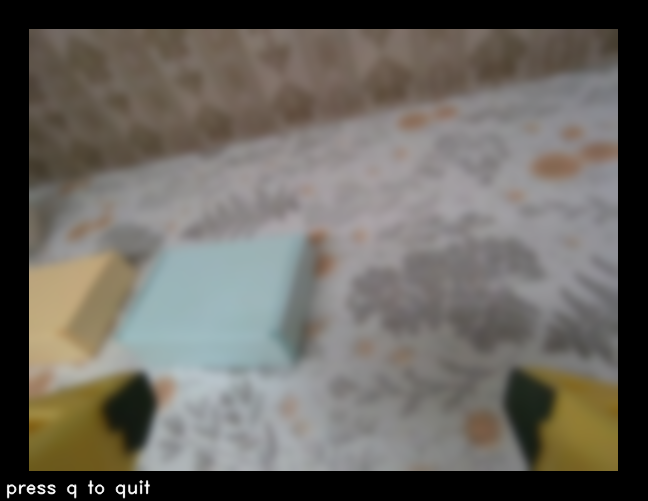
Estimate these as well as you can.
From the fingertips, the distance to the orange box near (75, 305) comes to 345 mm.
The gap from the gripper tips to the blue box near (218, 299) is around 215 mm.
